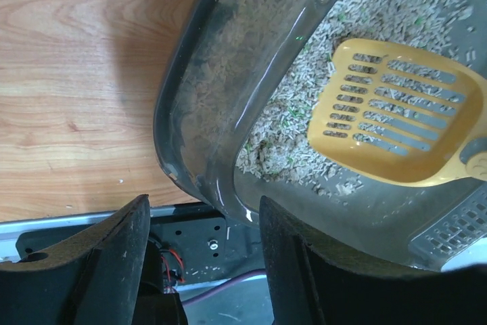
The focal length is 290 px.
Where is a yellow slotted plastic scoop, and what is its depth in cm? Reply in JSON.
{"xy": [403, 152], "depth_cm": 24.3}
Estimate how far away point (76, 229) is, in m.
0.28
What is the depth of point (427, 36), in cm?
24.2
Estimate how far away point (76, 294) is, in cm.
6.2
